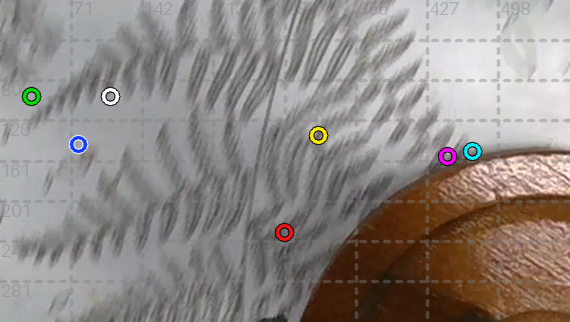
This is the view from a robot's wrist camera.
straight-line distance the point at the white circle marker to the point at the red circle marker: 4.7 centimetres
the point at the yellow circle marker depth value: 15.3 centimetres
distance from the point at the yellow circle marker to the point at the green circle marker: 6.2 centimetres
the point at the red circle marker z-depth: 15.6 centimetres
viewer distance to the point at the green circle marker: 16.2 centimetres
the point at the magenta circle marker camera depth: 14.9 centimetres
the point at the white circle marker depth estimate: 16.0 centimetres
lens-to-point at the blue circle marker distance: 16.2 centimetres
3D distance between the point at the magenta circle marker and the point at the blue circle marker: 8.0 centimetres
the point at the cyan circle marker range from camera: 14.8 centimetres
